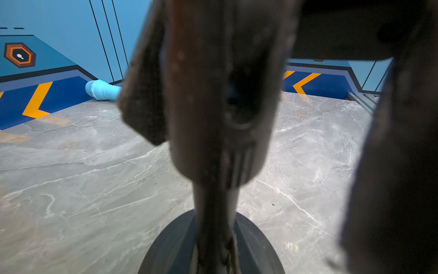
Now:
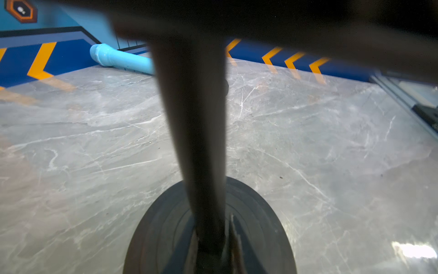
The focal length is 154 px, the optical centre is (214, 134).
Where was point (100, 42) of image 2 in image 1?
[95, 78]
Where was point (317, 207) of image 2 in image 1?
[308, 233]
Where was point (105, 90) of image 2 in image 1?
[100, 126]
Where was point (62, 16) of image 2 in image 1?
[59, 57]
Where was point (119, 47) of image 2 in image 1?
[113, 80]
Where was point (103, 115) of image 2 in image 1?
[99, 153]
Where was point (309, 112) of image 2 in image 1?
[296, 134]
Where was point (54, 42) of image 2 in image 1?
[50, 82]
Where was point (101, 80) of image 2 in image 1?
[97, 115]
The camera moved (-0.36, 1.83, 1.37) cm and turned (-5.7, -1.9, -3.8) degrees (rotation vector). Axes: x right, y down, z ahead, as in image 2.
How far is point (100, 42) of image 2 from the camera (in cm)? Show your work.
Match in image 1: (95, 78)
Lens distortion: small, but non-square pixels can throw off triangulation
Estimated depth: about 44.0 cm
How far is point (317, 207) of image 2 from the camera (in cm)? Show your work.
Match in image 1: (308, 233)
Lens distortion: small, but non-square pixels can throw off triangulation
Estimated depth: about 14.4 cm
